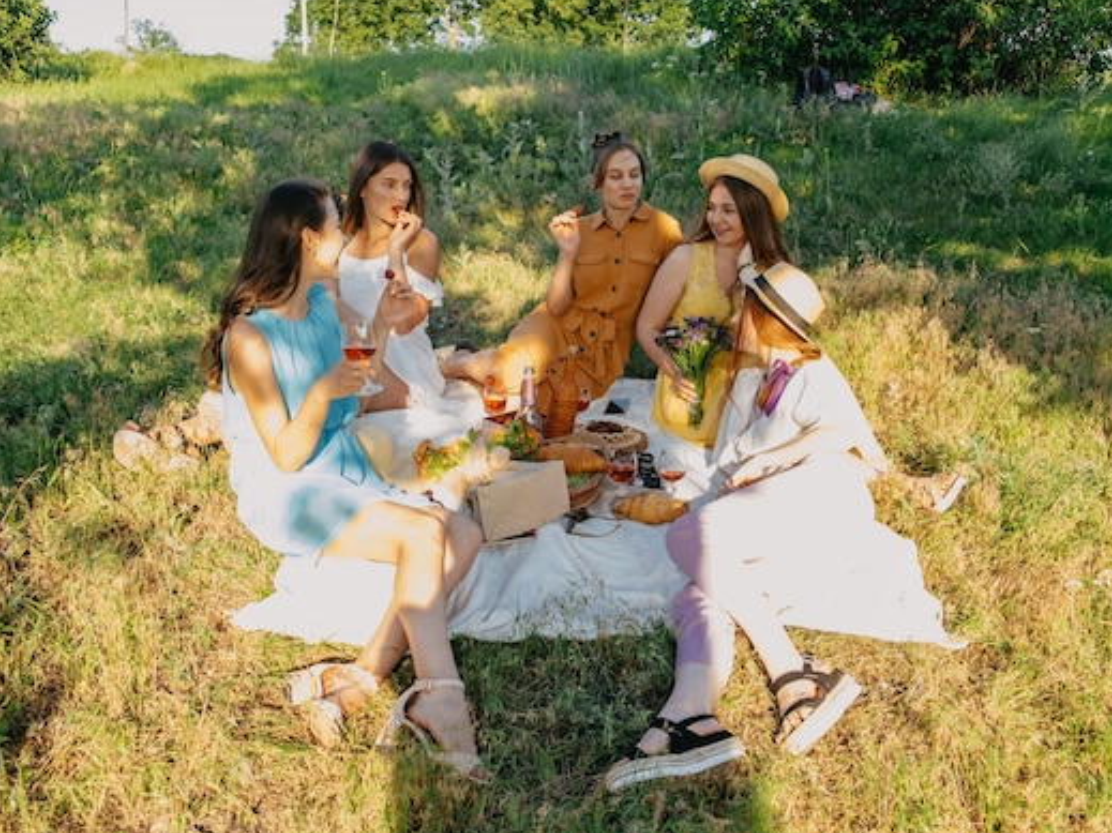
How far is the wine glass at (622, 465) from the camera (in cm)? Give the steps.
Edges: (623, 448), (623, 486)
Physical size ~ 19.4 cm
Size in the image = 486 - 448 = 38 px
Focal length ~ 980 px
Distance from the camera = focal length * physical size / size in the image = 980 * 19.4 / 38 = 500.3 cm
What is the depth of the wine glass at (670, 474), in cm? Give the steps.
Edges: (674, 447), (674, 495)
Physical size ~ 26.1 cm
Size in the image = 495 - 447 = 48 px
Distance from the camera = focal length * physical size / size in the image = 980 * 26.1 / 48 = 532.9 cm
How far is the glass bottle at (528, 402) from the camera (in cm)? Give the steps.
Edges: (527, 365), (536, 432)
Physical size ~ 35.6 cm
Size in the image = sqrt((536 - 527)**2 + (432 - 365)**2) = 68 px
Distance from the camera = focal length * physical size / size in the image = 980 * 35.6 / 68 = 513.1 cm
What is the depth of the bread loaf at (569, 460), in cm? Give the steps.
Edges: (536, 455), (608, 462)
Physical size ~ 36.4 cm
Size in the image = sqrt((608 - 536)**2 + (462 - 455)**2) = 72 px
Distance from the camera = focal length * physical size / size in the image = 980 * 36.4 / 72 = 495.4 cm
